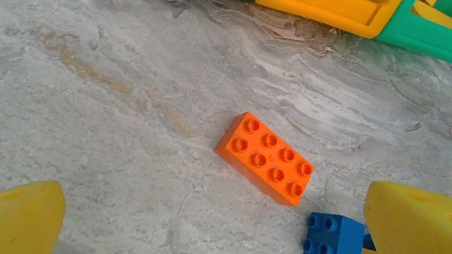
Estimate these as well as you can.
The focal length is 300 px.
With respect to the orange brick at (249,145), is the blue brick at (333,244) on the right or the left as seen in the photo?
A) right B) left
A
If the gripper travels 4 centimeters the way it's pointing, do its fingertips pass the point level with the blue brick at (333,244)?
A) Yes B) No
B
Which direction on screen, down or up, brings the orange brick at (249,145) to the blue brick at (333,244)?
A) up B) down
B
